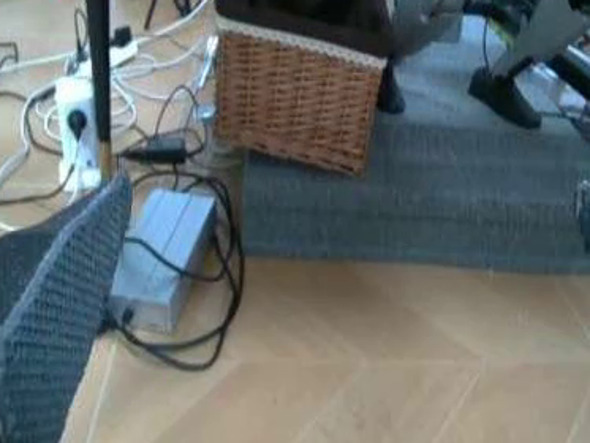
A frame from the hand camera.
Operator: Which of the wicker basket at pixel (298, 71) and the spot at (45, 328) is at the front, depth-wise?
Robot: Going with the spot at (45, 328).
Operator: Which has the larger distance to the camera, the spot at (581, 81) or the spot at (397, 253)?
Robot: The spot at (581, 81) is more distant.
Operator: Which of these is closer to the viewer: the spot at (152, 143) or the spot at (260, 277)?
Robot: The nearer one is the spot at (260, 277).
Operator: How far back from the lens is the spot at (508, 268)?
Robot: The camera is 1.017 metres from the spot at (508, 268).
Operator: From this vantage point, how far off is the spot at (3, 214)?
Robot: 1.043 metres, roughly.
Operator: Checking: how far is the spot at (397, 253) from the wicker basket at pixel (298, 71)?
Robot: They're about 0.330 metres apart.
